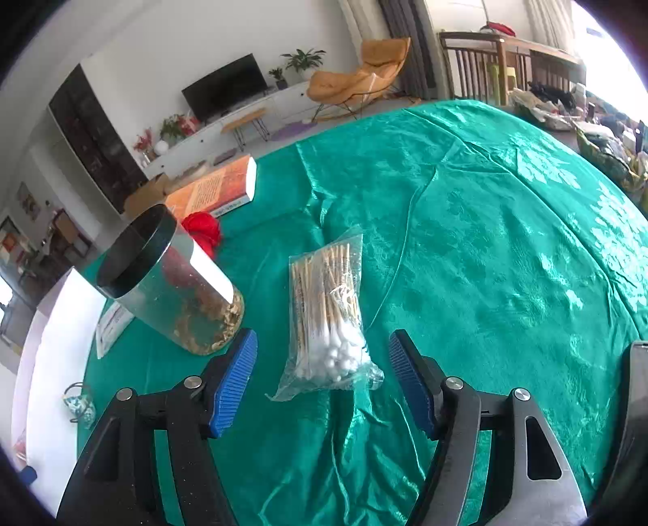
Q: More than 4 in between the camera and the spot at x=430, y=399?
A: no
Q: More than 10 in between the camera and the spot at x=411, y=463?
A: no
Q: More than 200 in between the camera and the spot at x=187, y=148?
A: no
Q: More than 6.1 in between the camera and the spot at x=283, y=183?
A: yes
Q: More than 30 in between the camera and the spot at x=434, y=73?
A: yes
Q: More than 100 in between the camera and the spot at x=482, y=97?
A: no
